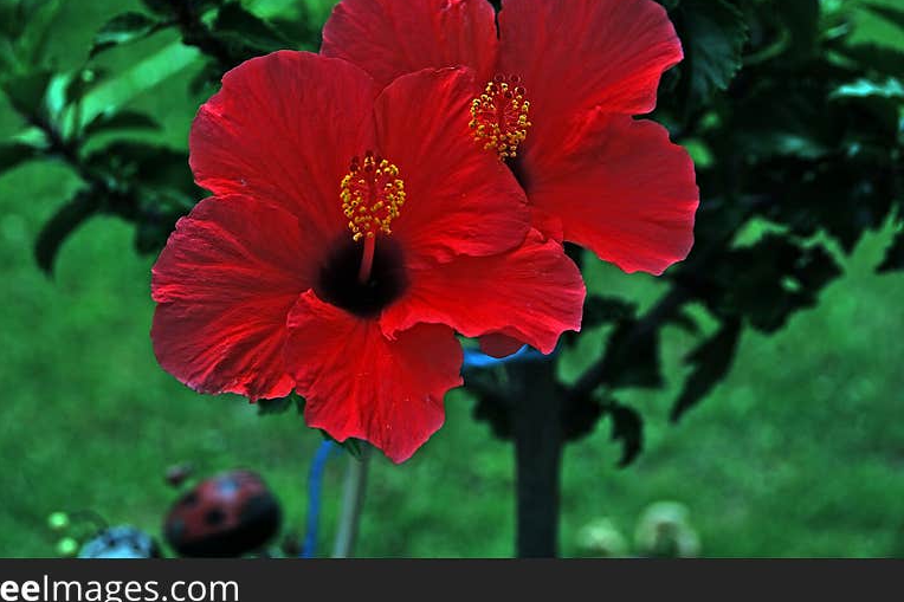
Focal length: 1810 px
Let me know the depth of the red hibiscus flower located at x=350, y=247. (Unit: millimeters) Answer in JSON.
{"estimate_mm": 574}
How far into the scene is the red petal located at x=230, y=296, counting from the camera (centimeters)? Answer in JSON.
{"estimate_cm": 54.6}
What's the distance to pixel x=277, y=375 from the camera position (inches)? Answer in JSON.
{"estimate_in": 21.6}
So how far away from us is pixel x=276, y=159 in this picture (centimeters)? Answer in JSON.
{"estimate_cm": 55.4}
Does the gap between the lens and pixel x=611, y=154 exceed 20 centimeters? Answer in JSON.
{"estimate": true}
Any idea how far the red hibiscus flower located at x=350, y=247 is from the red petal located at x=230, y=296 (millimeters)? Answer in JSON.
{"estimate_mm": 48}
